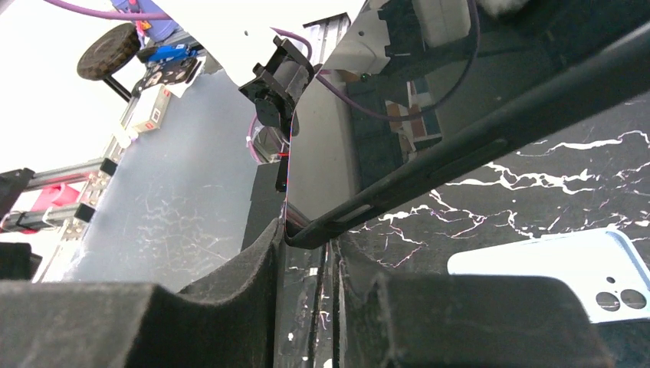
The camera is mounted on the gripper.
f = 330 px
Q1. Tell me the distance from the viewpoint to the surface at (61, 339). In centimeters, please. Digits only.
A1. 3.0

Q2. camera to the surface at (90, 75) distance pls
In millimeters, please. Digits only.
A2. 1406

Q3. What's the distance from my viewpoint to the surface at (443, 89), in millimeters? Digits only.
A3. 67

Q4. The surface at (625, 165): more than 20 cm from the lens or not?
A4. yes

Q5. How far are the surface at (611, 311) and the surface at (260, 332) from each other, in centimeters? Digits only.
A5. 31.3

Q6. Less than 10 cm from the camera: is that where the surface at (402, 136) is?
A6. yes

